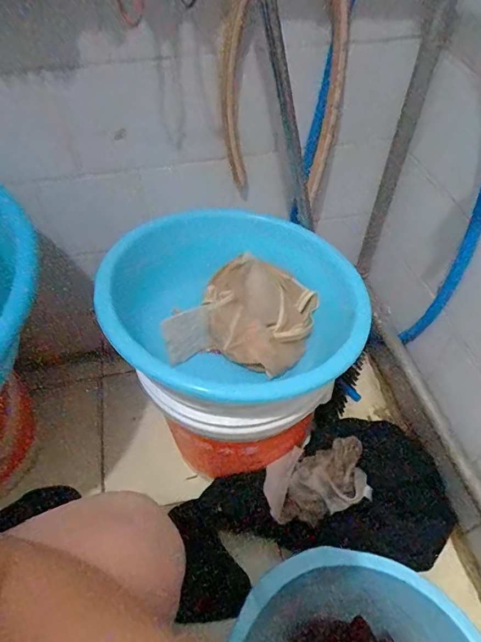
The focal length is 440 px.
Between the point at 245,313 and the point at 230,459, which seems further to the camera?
the point at 230,459

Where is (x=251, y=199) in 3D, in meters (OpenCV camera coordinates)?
(0.019, -0.216, 0.781)

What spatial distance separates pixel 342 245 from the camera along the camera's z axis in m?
0.921

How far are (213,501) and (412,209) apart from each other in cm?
58.6

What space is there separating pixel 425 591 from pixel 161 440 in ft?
1.640

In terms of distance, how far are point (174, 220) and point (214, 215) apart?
0.065m

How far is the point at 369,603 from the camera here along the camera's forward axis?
588 millimetres

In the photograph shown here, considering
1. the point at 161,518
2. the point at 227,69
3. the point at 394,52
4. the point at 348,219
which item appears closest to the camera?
the point at 161,518

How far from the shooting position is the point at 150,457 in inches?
33.19

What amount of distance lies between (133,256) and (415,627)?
0.614m

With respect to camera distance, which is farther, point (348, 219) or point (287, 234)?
point (348, 219)

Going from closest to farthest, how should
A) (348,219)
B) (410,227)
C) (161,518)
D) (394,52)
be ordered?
(161,518)
(394,52)
(410,227)
(348,219)

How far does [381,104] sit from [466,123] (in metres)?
0.166

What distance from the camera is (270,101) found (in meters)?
0.642

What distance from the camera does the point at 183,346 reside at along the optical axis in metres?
0.591

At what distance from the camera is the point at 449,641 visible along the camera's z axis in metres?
0.558

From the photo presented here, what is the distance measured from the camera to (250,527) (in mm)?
709

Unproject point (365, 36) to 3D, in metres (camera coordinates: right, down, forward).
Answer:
(0.175, -0.396, 0.610)

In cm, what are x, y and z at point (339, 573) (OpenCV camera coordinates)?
(13.5, 34.4, 59.9)

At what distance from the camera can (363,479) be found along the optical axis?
2.409 feet

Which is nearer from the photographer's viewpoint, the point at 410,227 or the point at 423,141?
the point at 423,141

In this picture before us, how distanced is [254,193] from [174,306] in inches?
11.02

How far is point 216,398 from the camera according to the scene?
0.522m
